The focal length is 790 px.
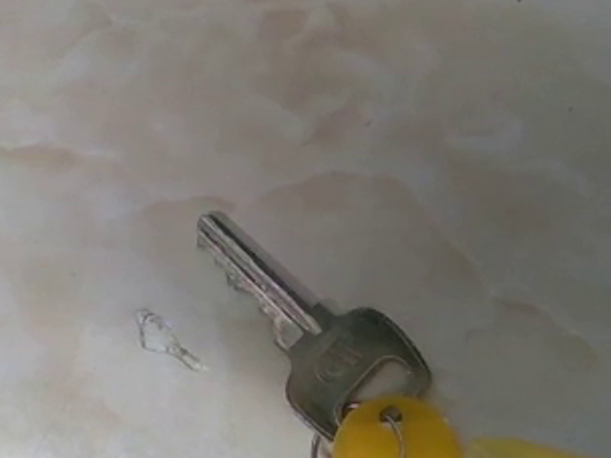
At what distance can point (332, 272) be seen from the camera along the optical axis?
0.503ft

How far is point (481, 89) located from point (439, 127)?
1.0 cm

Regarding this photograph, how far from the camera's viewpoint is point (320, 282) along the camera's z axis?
15.4 centimetres

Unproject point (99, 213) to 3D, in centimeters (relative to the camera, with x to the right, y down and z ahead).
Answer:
(-4.4, -0.3, 16.4)

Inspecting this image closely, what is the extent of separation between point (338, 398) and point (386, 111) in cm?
5.4

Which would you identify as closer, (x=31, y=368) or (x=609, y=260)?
(x=609, y=260)

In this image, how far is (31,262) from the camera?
0.167 metres

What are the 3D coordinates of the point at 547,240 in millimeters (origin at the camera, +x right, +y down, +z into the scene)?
(42, 2, 146)

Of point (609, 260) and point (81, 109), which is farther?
point (81, 109)

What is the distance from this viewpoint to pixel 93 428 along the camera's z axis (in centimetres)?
16.2

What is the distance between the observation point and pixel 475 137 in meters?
0.149

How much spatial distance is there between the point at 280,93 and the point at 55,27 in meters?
0.054

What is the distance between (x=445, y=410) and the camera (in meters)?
0.148

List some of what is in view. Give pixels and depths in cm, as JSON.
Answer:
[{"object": "key", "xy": [350, 362], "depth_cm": 15.0}]

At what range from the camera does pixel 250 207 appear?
0.515ft

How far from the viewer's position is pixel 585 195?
0.145 metres

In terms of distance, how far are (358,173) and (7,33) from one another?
8.6cm
